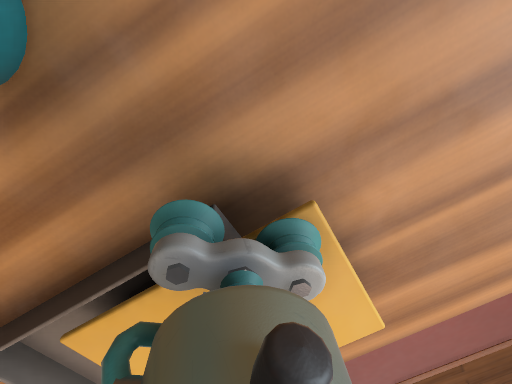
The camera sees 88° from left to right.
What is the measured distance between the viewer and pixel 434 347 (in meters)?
1.617

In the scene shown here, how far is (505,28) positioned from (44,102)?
217mm

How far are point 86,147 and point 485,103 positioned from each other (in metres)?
0.208

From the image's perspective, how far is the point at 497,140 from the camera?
0.151 metres

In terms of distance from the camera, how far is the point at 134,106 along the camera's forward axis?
12.5 cm

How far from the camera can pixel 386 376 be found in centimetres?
172.4

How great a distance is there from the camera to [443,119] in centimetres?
14.2

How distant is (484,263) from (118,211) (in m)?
0.257

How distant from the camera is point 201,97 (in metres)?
0.126

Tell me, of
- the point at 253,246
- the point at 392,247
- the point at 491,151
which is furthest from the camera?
the point at 392,247

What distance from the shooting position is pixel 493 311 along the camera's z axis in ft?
4.925

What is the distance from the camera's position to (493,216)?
17.7 centimetres

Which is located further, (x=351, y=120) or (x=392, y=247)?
(x=392, y=247)

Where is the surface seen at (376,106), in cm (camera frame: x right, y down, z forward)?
(6.2, -4.4, 13.5)

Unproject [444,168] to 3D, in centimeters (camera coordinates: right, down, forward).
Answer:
(11.2, -1.4, 15.6)

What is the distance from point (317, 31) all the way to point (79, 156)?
0.425ft

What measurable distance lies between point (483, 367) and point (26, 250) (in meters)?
2.671

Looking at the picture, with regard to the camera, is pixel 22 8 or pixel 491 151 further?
pixel 491 151

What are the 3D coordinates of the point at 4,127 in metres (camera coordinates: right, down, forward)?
(-0.118, -0.030, 0.124)

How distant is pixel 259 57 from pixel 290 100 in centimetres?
2.4

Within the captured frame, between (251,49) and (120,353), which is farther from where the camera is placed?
(251,49)

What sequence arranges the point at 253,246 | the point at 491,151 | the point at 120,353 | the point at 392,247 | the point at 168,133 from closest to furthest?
1. the point at 120,353
2. the point at 253,246
3. the point at 168,133
4. the point at 491,151
5. the point at 392,247

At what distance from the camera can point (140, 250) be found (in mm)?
156
